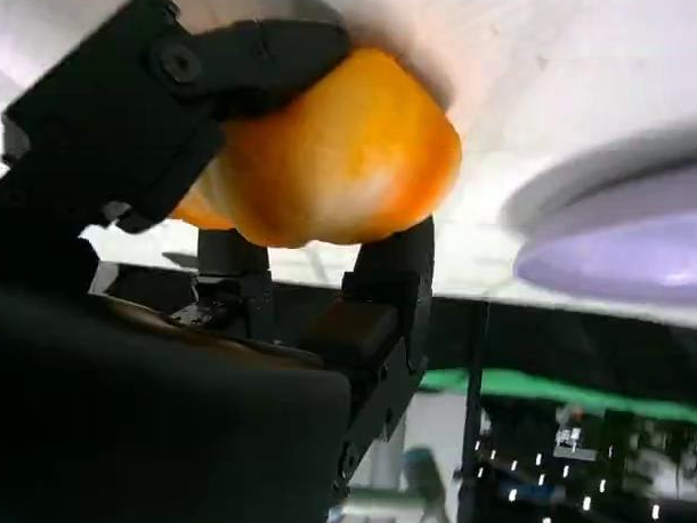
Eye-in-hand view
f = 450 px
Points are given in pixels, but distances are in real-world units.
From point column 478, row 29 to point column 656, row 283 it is 24.5 cm.
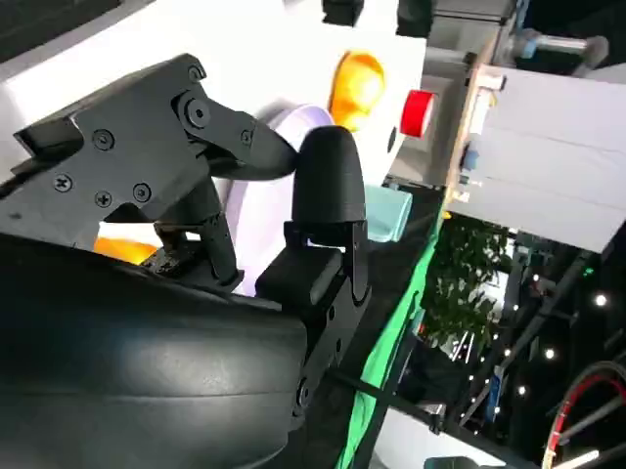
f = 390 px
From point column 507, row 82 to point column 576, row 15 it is 86.5 cm.
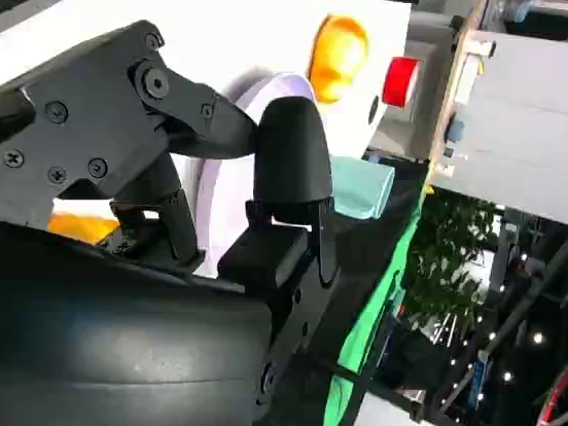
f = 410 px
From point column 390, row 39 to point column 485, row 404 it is 578.3 cm.
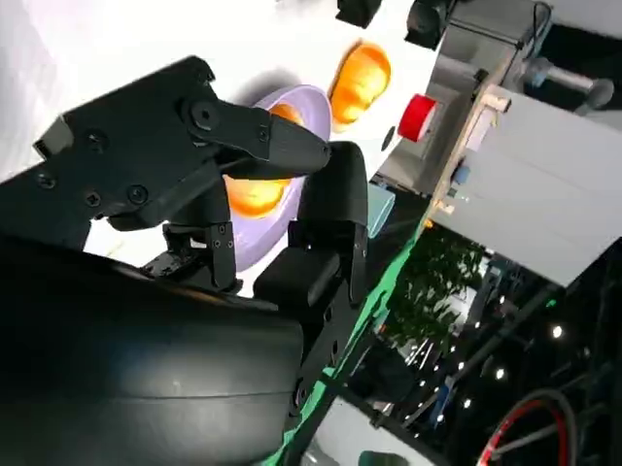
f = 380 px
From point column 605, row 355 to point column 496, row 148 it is 284.9 cm.
